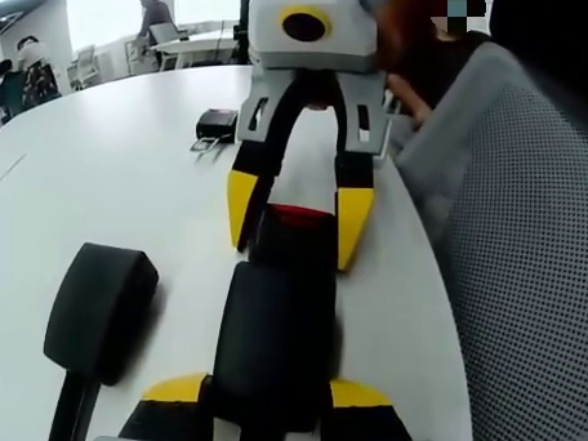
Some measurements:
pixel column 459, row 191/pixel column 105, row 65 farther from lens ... pixel column 105, row 65
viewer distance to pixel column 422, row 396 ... 11.4 cm
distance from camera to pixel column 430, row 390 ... 11.7 cm
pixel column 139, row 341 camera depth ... 12.0 cm
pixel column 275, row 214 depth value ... 16.3 cm
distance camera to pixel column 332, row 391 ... 8.9 cm
